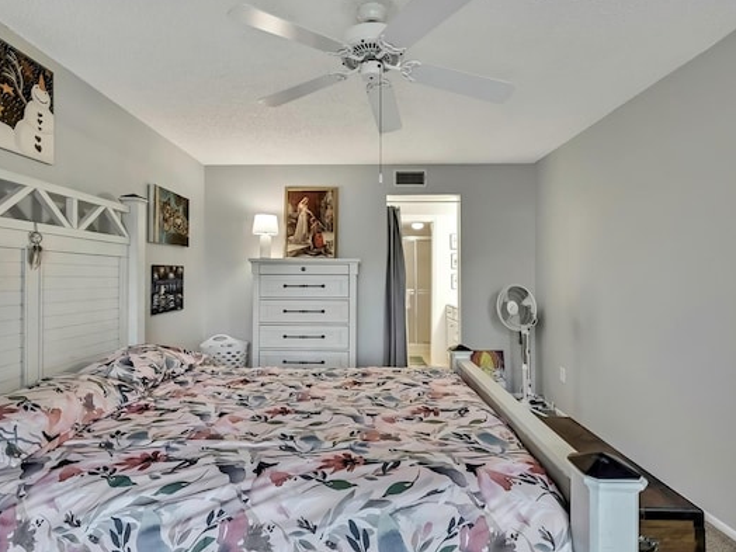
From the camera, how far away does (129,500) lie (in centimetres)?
128

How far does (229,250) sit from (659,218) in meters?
3.53

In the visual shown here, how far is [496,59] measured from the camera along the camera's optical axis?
7.48ft

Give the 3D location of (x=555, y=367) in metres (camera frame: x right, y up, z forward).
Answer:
(1.64, -0.80, 4.13)

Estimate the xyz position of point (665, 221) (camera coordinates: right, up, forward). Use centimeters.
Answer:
(164, 30, 261)

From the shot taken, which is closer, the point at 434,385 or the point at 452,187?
the point at 434,385

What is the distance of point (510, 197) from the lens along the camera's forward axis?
451cm

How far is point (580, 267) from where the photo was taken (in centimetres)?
364

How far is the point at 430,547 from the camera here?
1.27 meters

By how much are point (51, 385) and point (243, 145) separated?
2.48 metres

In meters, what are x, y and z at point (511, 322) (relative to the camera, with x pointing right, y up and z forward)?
(1.29, -0.41, 4.21)

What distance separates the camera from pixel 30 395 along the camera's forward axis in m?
1.65

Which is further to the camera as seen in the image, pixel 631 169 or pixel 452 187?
pixel 452 187

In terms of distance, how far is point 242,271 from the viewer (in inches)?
178

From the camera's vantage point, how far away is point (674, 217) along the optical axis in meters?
2.52

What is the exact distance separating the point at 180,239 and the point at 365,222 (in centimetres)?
170

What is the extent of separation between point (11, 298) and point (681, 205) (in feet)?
10.5

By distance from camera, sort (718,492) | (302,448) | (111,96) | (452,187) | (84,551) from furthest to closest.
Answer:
(452,187)
(111,96)
(718,492)
(302,448)
(84,551)

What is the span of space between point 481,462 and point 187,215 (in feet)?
11.1

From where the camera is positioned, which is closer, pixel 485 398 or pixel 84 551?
pixel 84 551

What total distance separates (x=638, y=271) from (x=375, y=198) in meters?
2.37

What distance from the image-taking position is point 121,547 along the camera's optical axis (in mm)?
1255

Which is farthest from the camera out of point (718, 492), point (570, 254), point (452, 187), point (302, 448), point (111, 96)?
point (452, 187)
